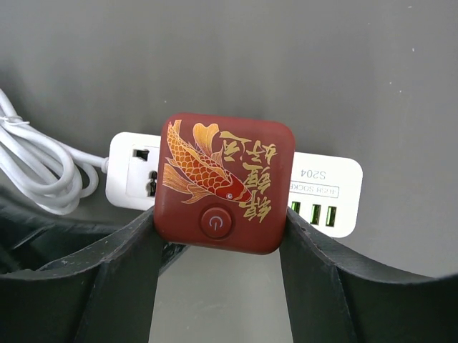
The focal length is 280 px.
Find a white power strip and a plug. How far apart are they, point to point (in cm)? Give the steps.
White power strip: at (325, 189), depth ~ 17.3 cm
Plug: at (131, 187), depth ~ 18.1 cm
Gap across the image ~ 12.3 cm
Depth gap = 18.1 - 17.3 = 0.8 cm
Distance = sqrt(gap across the image**2 + depth gap**2) = sqrt(12.3**2 + 0.8**2) = 12.3 cm
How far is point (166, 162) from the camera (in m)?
0.118
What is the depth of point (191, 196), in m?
0.117
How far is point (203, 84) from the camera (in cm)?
21.0
